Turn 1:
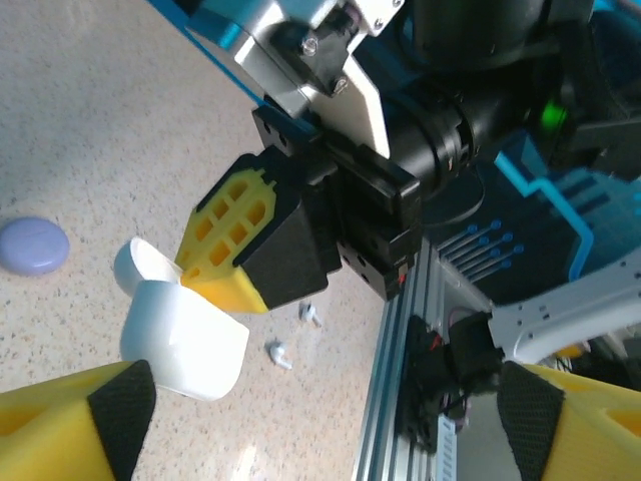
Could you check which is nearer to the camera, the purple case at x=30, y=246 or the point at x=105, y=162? The purple case at x=30, y=246
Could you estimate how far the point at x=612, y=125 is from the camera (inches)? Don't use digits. Seven inches
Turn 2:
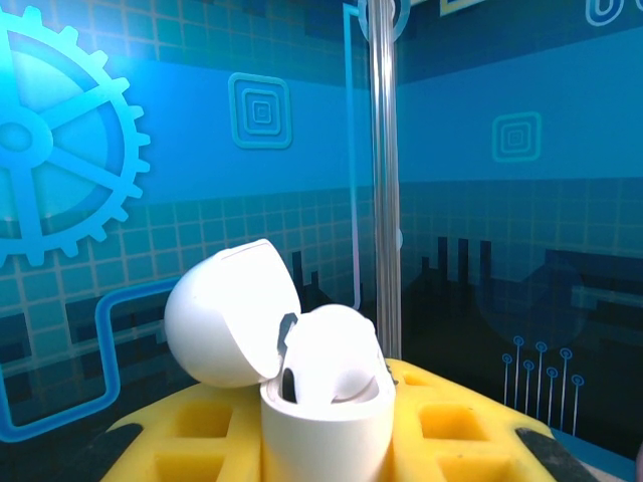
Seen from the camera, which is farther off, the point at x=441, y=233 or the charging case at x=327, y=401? The point at x=441, y=233
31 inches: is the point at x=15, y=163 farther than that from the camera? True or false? False
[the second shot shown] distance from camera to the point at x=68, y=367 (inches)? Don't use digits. Nineteen inches
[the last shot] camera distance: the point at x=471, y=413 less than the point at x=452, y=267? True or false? True
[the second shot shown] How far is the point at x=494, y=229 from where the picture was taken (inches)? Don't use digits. Twenty-seven inches
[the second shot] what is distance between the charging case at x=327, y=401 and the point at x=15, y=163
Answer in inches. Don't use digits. Twenty-one inches
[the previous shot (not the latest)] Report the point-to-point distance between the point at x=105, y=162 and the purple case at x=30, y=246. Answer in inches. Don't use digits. Five inches
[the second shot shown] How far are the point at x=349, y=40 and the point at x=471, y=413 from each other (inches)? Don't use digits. Thirty-one inches
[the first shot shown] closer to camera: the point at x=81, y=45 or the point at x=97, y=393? The point at x=97, y=393
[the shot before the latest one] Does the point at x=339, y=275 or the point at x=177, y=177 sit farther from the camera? The point at x=339, y=275
